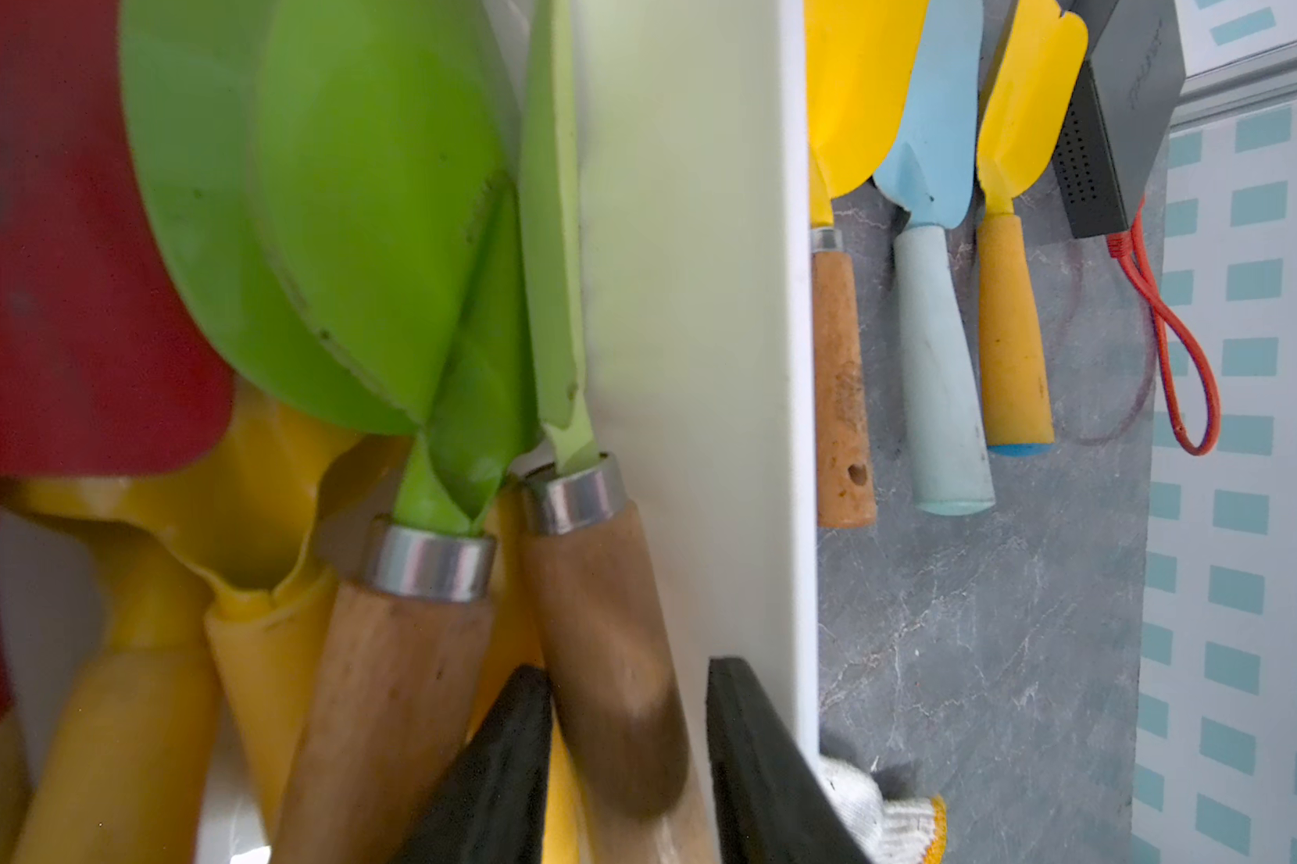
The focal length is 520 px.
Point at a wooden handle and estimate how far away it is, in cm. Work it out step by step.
Position in the image: (590, 573)
Edges: (559, 717), (677, 690)
Size in pixels = √((677 − 559)² + (717 − 690)²) = 121 px
True size ≈ 2.0 cm
Depth = focal length × true size ÷ size in pixels = 520 × 2.0 ÷ 121 = 8.6 cm
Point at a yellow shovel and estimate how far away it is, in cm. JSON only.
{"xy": [1043, 45], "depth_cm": 24.3}
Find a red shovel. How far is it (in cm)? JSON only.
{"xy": [43, 364], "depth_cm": 6.1}
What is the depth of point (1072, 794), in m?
0.346
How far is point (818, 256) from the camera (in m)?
0.166
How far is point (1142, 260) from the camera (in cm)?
38.3
